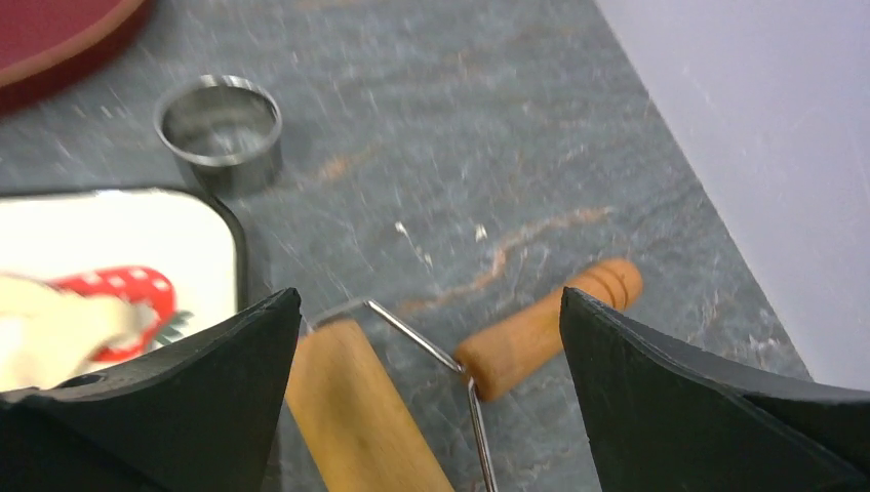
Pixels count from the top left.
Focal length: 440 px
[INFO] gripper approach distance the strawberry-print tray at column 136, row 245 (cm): 5.4
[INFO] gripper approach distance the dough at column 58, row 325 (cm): 0.8
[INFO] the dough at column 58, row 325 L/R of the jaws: left
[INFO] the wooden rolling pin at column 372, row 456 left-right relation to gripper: left
